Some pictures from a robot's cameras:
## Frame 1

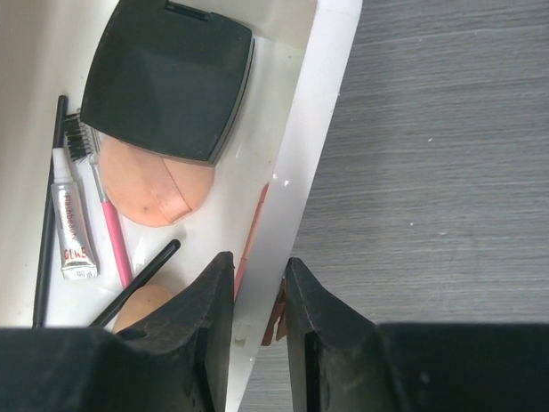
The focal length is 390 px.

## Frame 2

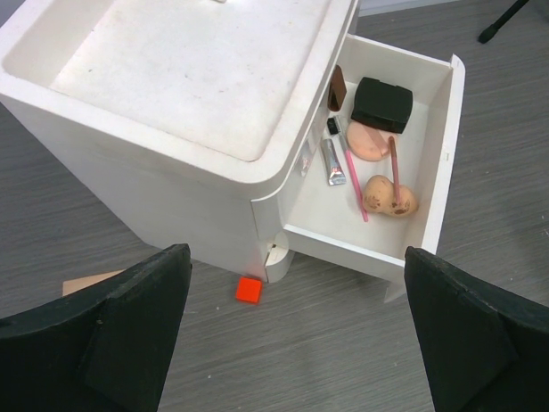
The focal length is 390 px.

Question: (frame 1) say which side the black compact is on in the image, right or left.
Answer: left

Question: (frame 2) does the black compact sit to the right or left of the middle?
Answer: right

